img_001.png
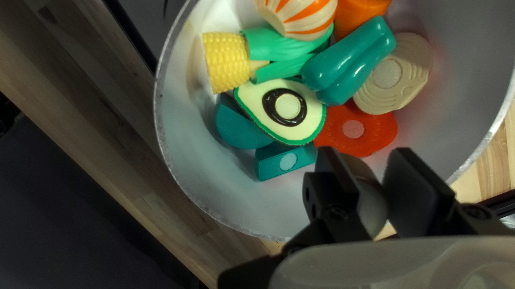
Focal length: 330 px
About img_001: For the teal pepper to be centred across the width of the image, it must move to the left.
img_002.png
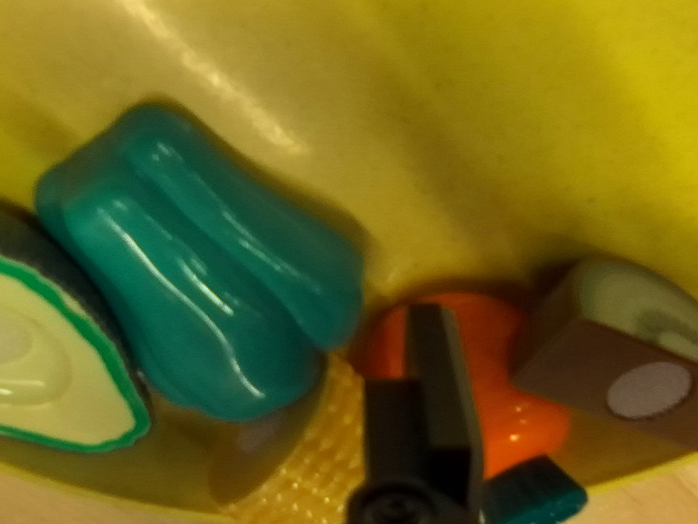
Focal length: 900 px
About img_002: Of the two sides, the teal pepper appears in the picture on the left.
